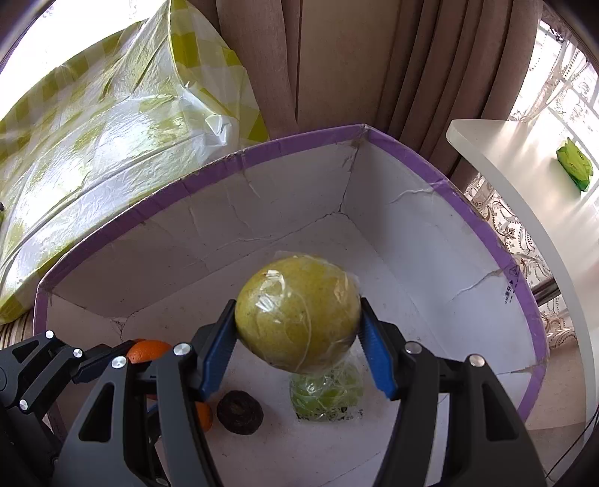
What's the distance to point column 371, row 426 from the camera position (millimeters)? No need to be exact. Tell me briefly. -> Looks like 151 mm.
In three-dimensional space, how far apart are point column 309, row 88 and point column 335, row 196 (millimeters)? No need to be exact. Tell me briefly. -> About 415 mm, straight-line.
How much farther away does point column 423, row 236 sit than point column 302, row 332 (millimeters)? No need to be exact. Tell me briefly. -> Looks like 89 mm.
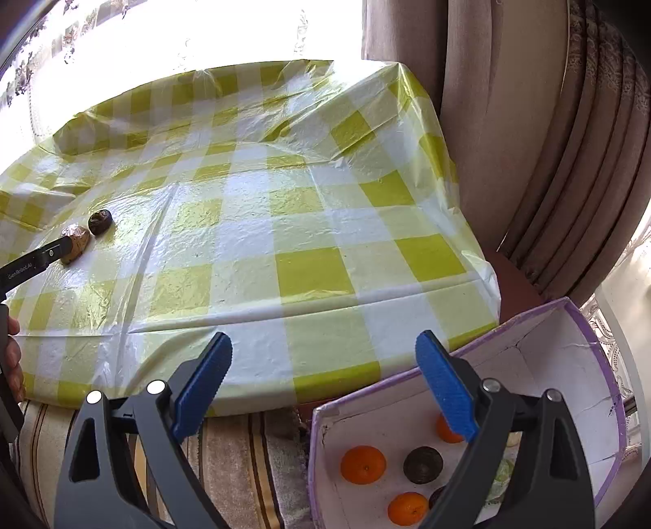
What's the distance to point column 346, row 472 from the camera position (millimeters)? No need to be exact. Tell me briefly. -> Looks like 167 mm.
In three-dimensional space, how far apart are point column 188, row 141 and point column 346, row 472 (millimeters)? No need to be exact. Tell me briefly. -> About 585 mm, straight-line.
How much farther away does point column 158, row 153 sit than point column 375, row 168 (millimeters)? No need to be exact. Tell me briefly. -> Looks like 85 mm.
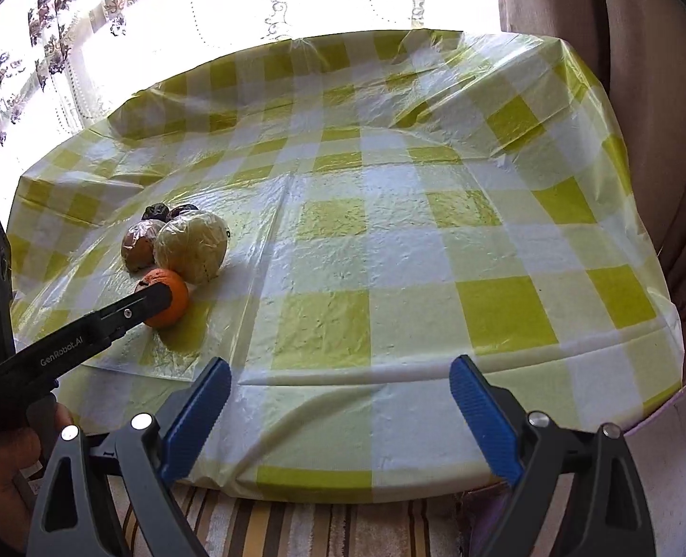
What's the distance to point column 129, row 87 from the camera position (millimeters)? No need to be exact. Tell me briefly. -> Looks like 438 mm.
In three-dimensional space, how far apart are point column 325, row 112 and point column 491, row 388 (millimeters)? No need to be exact. Tell me briefly. -> About 474 mm, straight-line.
How much farther away does point column 318, row 137 sit than point column 500, row 199 (millimeters)? No need to be exact. Tell me briefly. -> Looks like 161 mm.
